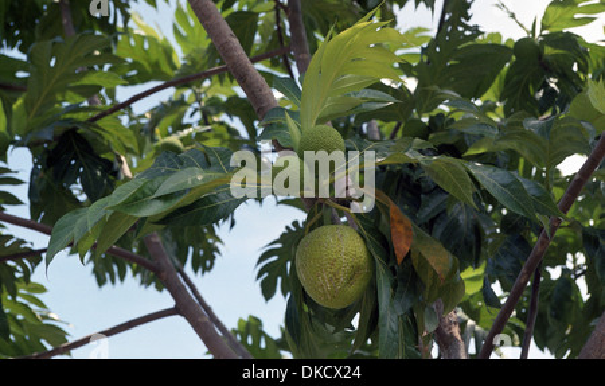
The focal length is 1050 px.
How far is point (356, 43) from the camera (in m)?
1.99
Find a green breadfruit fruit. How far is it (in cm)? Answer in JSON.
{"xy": [334, 265], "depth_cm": 194.3}
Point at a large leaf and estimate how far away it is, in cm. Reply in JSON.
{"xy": [347, 69], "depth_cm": 204.4}
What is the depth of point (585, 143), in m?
2.31
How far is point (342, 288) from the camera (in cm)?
196.8
